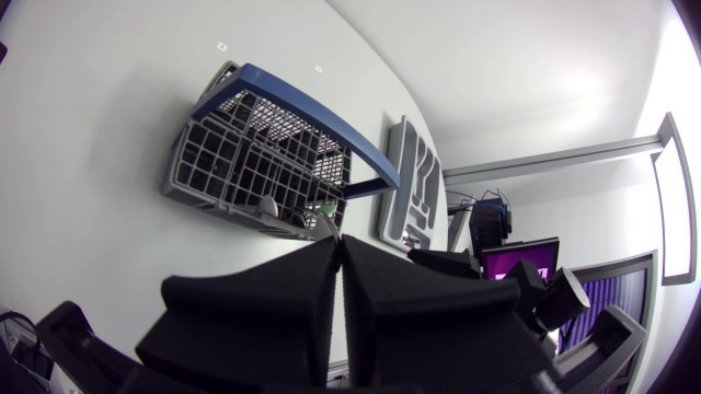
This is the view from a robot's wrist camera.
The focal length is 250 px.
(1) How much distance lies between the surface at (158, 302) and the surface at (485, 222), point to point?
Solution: approx 1491 mm
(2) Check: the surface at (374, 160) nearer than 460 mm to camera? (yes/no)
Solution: Yes
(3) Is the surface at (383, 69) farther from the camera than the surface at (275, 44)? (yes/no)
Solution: Yes
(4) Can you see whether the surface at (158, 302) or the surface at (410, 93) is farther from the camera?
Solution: The surface at (410, 93), by depth.
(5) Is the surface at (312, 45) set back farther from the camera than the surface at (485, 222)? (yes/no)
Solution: No
